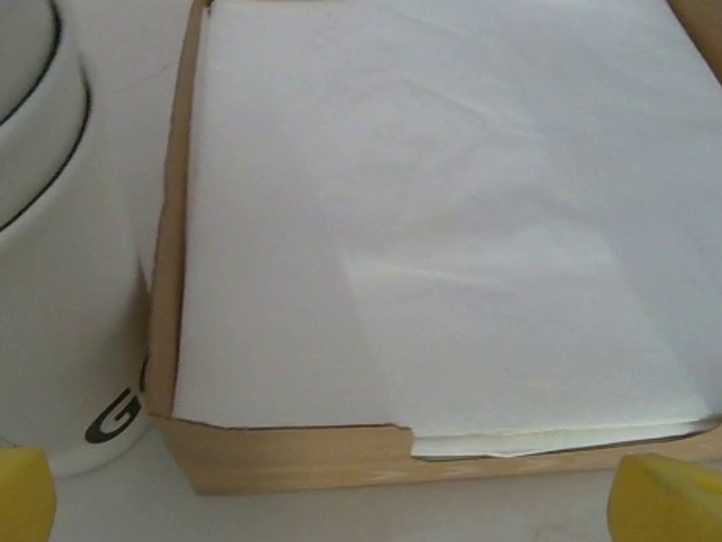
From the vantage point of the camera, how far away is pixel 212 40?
23.5 cm

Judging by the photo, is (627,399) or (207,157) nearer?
(627,399)

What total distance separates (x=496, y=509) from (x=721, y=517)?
0.377ft

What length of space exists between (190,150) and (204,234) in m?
0.042

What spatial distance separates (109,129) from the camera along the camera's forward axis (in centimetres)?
28.3

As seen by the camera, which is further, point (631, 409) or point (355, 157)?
point (355, 157)

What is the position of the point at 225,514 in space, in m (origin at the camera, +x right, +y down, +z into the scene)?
(-0.040, 0.071, 0.179)

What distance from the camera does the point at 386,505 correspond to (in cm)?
18.2

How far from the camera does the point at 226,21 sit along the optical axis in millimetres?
243

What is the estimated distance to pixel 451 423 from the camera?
159 millimetres

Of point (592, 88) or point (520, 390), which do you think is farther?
point (592, 88)

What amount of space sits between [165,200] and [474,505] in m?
0.126

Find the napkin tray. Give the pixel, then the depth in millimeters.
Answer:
(280, 448), 148 millimeters

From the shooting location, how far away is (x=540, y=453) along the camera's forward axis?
0.547ft

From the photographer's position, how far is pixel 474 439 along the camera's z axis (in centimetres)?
16.1

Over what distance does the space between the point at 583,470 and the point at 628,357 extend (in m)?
0.040

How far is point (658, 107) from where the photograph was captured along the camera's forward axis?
0.743ft

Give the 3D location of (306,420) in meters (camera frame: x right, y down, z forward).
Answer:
(-0.013, 0.036, 0.149)
